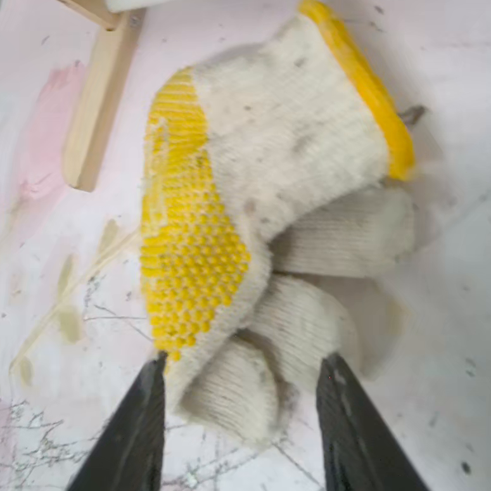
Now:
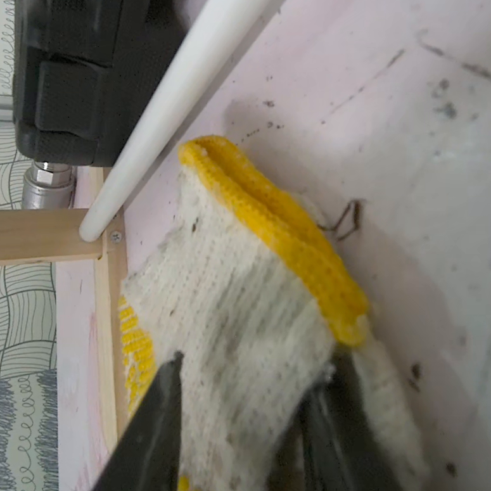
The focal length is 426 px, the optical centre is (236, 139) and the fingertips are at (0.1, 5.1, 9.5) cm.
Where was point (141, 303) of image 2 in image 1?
[211, 89]
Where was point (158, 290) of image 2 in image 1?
[234, 88]
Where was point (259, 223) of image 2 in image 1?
[368, 88]
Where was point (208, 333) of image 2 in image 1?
[281, 134]
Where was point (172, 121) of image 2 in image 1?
out of view
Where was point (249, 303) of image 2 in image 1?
[330, 130]
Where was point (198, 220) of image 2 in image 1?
[303, 60]
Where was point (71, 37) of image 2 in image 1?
out of view
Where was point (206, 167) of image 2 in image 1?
[333, 30]
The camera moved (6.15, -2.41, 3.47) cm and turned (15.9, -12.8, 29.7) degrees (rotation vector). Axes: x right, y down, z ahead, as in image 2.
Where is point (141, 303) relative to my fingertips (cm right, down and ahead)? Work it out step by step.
Match in image 1: (211, 89)
Lens distortion: small
Without the rotation = (211, 89) rotated by (-15.9, 12.8, -29.7) degrees = (312, 198)
Parallax in x = 312 - 141 = 171 px
Pixels from centre = 312 - 236 = 76 px
Depth = (focal length × move right - pixels from centre × move ahead) / parallax = (426 × 6.15 - 76 × 3.47) / 171 = (2619.9 - 263.72) / 171 = 2356.18 / 171 = 13.8 cm
Right of the camera ≈ -3.1 cm
Down from the camera ≈ 5.0 cm
Offset = (right, down, depth) - fingertips = (-3.1, 5.0, 13.8) - (0.1, 5.1, 9.5) = (-3.2, -0.1, 4.3) cm
Between the fingers? no
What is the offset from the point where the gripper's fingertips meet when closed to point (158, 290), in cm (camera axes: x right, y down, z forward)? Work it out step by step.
Match in image 1: (234, 88)
Lens distortion: small
Without the rotation = (234, 88) rotated by (-15.9, 12.8, -29.7) degrees = (332, 185)
Parallax in x = 332 - 158 = 174 px
Pixels from centre = 332 - 236 = 96 px
Depth = (focal length × move right - pixels from centre × move ahead) / parallax = (426 × 6.15 - 96 × 3.47) / 174 = (2619.9 - 333.12) / 174 = 2286.78 / 174 = 13.1 cm
Right of the camera ≈ -2.4 cm
Down from the camera ≈ 4.4 cm
Offset = (right, down, depth) - fingertips = (-2.4, 4.4, 13.1) - (0.1, 5.1, 9.5) = (-2.5, -0.7, 3.6) cm
Between the fingers? no
